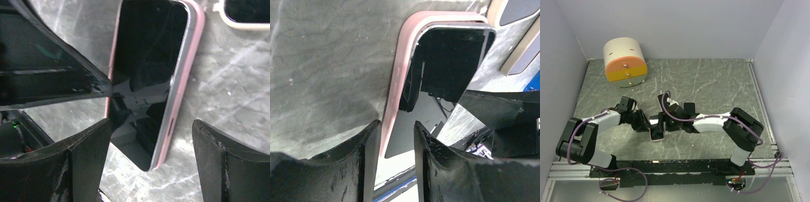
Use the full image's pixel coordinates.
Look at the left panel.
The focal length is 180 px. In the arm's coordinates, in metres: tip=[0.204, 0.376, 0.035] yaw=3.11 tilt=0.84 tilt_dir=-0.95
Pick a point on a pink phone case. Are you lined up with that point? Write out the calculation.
Pink phone case: at (185, 75)
Spot straight below the gripper: (155, 121)
Offset right in the picture ≈ 0.023 m
Offset up in the picture ≈ 0.039 m
Picture right, in the arm's axes = (cos(yaw), sin(yaw)) = (cos(3.11), sin(3.11)) = (-1.000, 0.032)
Picture up, in the arm's axes = (-sin(yaw), cos(yaw)) = (-0.032, -1.000)
Move = offset right × picture right + offset up × picture up = 0.023 × (-1.000, 0.032) + 0.039 × (-0.032, -1.000) = (-0.024, -0.038) m
New position = tip + move = (0.204, 0.376) + (-0.024, -0.038) = (0.180, 0.338) m
Length of the move = √((-0.024)² + (-0.038)²) = 0.045 m
Lined up (within 0.02 m)? 0.045 ≥ 0.02, so no
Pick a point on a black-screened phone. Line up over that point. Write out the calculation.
Black-screened phone: at (149, 54)
Spot straight below the gripper: (155, 121)
Offset right in the picture ≈ -0.004 m
Offset up in the picture ≈ 0.054 m
Picture right, in the arm's axes = (cos(yaw), sin(yaw)) = (cos(3.11), sin(3.11)) = (-1.000, 0.032)
Picture up, in the arm's axes = (-sin(yaw), cos(yaw)) = (-0.032, -1.000)
Move = offset right × picture right + offset up × picture up = -0.004 × (-1.000, 0.032) + 0.054 × (-0.032, -1.000) = (0.002, -0.054) m
New position = tip + move = (0.204, 0.376) + (0.002, -0.054) = (0.206, 0.322) m
Length of the move = √(0.002² + (-0.054)²) = 0.054 m
Already lined up (within 0.02 m)? 0.054 ≥ 0.02, so no
